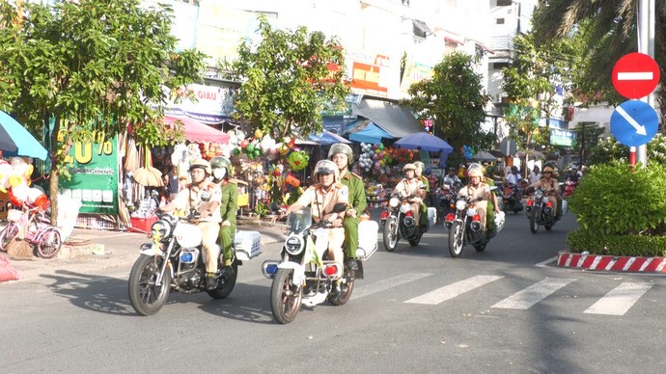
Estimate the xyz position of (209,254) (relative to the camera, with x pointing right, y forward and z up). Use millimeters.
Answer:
(-1320, 9586, -730)

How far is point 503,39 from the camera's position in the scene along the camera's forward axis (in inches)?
1944

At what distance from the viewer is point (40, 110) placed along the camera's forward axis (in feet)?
47.8

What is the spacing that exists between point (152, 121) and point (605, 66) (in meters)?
14.7

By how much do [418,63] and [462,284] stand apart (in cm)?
2473

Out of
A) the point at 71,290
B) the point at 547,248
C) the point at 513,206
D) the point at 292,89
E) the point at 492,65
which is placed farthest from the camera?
the point at 492,65

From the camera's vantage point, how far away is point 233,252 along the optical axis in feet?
32.7

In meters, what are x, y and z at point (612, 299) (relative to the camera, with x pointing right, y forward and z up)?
(3.34, 10.70, -1.35)

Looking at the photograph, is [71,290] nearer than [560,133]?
Yes

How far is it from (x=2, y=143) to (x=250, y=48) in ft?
38.8

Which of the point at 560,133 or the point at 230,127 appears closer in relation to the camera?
the point at 230,127

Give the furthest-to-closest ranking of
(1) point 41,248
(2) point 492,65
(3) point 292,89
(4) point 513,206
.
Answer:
(2) point 492,65
(4) point 513,206
(3) point 292,89
(1) point 41,248

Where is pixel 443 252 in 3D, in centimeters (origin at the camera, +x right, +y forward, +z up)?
(212, 1712, -125)

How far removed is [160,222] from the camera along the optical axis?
901cm

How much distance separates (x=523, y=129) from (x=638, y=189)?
3336 centimetres

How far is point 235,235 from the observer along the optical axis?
1002 centimetres

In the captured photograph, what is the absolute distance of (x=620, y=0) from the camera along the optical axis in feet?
76.5

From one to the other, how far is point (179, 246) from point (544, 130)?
41562 mm

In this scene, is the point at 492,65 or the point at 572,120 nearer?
the point at 492,65

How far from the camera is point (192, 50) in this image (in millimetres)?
14930

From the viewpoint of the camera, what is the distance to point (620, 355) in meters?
7.45

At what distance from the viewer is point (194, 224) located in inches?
384

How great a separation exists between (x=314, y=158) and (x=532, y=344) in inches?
884
